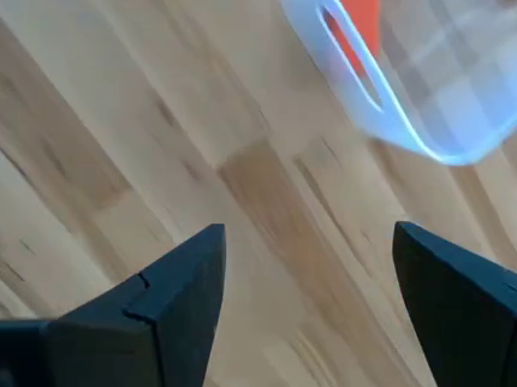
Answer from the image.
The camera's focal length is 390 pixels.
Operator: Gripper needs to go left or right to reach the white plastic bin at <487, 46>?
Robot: Going by the photo, right.
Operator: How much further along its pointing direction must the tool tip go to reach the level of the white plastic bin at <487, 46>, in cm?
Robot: 19.7 centimetres ahead.
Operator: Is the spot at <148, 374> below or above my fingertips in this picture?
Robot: In the picture, the spot at <148, 374> is below the fingertips.
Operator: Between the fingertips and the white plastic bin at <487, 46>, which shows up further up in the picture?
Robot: The white plastic bin at <487, 46> is further up in the picture.
